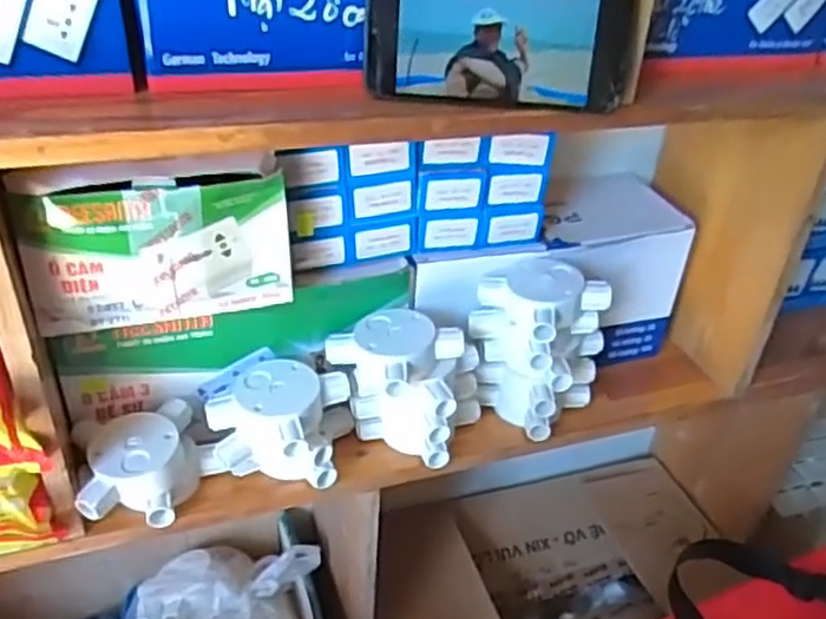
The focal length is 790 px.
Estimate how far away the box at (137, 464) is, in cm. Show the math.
Edge pixels: (75, 443), (194, 443)
Real span ≈ 9.0 cm
Apparent span = 194 - 75 = 119 px
Depth = focal length × real span / apparent span = 790 × 9.0 / 119 = 59.7 cm
